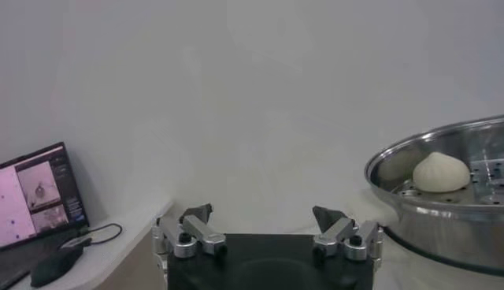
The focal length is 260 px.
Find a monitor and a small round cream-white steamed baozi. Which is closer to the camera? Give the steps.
Monitor: at (41, 202), depth ~ 75.1 cm
Small round cream-white steamed baozi: at (442, 175), depth ~ 40.0 cm
Compare the depths: 40.0 < 75.1
Closer: small round cream-white steamed baozi
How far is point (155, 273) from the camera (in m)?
0.81
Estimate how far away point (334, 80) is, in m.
0.65
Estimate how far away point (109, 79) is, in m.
0.72
